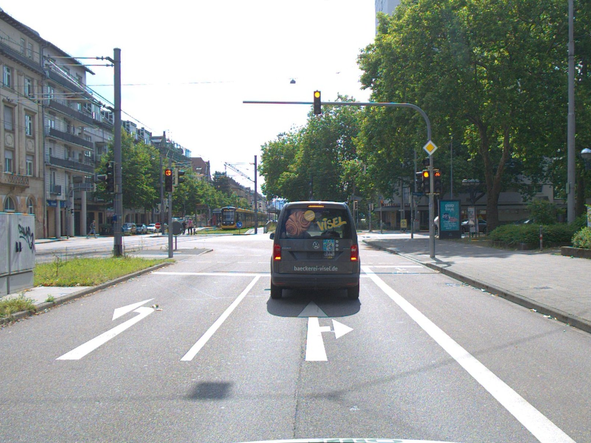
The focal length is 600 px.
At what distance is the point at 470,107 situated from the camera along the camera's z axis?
133ft

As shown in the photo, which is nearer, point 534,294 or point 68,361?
point 68,361

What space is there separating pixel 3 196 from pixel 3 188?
0.75 metres

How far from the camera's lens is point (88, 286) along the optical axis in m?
12.5

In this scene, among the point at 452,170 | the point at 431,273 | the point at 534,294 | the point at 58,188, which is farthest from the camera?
the point at 452,170

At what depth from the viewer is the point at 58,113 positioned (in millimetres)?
63166

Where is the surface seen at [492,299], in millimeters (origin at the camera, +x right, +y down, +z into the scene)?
(3840, 1443, 11436)

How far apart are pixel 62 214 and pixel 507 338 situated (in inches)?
2926

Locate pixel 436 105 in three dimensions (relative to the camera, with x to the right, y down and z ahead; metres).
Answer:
(8.04, -6.34, 33.60)

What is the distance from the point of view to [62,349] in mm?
7023

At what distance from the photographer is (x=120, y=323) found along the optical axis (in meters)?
8.80

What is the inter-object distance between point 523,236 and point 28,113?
48351 millimetres

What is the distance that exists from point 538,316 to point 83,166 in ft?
220

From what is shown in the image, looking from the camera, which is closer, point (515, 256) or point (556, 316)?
point (556, 316)

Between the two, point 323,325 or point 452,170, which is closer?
point 323,325

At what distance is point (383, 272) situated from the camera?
676 inches

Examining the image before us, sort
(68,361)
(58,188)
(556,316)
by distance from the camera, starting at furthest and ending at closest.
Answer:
1. (58,188)
2. (556,316)
3. (68,361)

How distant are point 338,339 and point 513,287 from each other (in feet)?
20.0

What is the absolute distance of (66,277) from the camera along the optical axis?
13733 millimetres

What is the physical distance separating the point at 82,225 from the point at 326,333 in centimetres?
6900

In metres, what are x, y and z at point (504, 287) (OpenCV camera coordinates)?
(4.40, 1.32, 12.36)

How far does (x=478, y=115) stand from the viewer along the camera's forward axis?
40127 millimetres

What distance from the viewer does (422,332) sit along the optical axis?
819cm
